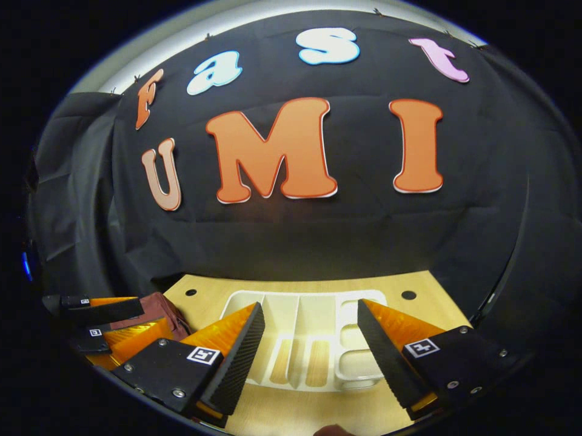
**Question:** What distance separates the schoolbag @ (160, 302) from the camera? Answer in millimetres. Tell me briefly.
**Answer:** 461 mm, roughly.

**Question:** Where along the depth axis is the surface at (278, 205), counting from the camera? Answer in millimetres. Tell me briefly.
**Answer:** Looks like 559 mm.

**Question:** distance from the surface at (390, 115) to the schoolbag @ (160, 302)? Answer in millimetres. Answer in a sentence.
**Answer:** That's roughly 907 mm.

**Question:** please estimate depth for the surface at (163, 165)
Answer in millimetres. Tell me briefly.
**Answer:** 589 mm.

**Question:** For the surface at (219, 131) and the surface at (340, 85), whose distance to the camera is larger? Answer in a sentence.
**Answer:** That's the surface at (219, 131).

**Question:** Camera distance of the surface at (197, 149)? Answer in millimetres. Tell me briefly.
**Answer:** Approximately 535 mm.

